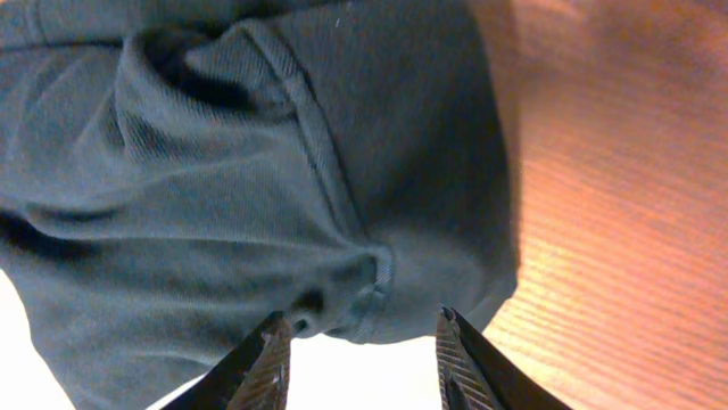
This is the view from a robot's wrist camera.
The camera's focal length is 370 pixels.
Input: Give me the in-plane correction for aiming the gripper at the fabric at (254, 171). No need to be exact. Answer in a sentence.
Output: The gripper is lined up with the fabric at (254, 171) once it moves 50 mm to the left and 13 mm up.
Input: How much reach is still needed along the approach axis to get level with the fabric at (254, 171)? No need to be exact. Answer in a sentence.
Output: The fingertips would draw even with the fabric at (254, 171) after a forward move of 91 mm.
